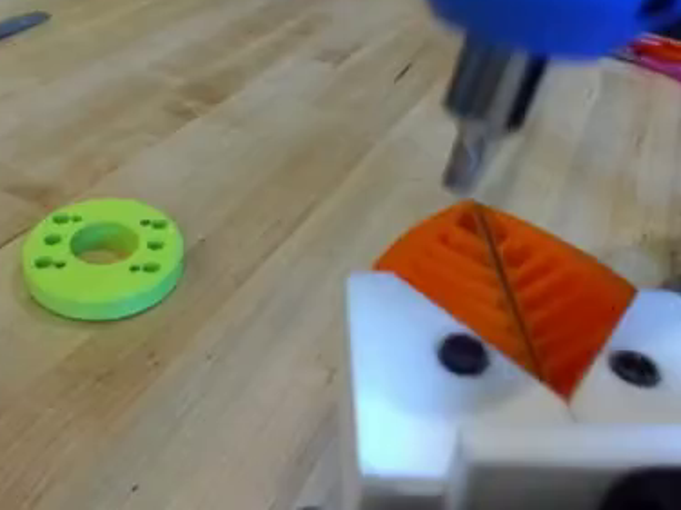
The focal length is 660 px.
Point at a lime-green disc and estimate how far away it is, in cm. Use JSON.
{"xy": [106, 245], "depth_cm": 40.2}
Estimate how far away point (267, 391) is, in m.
0.338
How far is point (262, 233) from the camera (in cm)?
43.8
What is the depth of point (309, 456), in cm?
31.2
